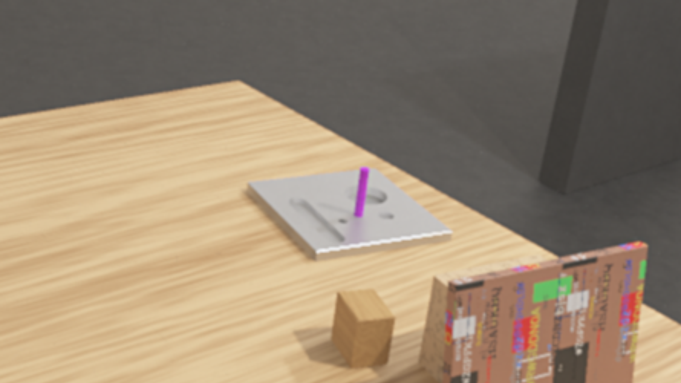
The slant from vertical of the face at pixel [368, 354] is 0 deg.
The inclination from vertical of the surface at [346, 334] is 0 deg.
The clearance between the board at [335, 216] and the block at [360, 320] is 4.8 inches.
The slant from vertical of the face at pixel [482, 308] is 11 deg.
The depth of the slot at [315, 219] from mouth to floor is 0.2 inches.
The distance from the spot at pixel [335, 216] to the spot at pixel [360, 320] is 9.4 inches.
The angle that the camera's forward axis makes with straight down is 65 deg.
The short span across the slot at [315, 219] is 0.8 inches.
